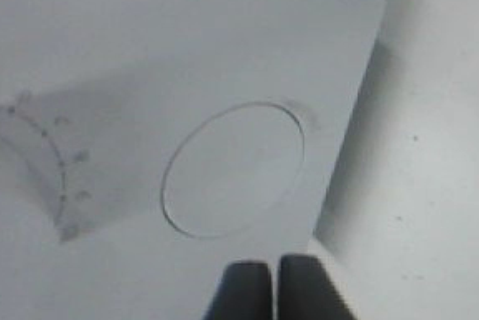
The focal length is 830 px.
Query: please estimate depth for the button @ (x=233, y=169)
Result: 18 cm
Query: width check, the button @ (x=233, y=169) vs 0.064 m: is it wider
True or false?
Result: False
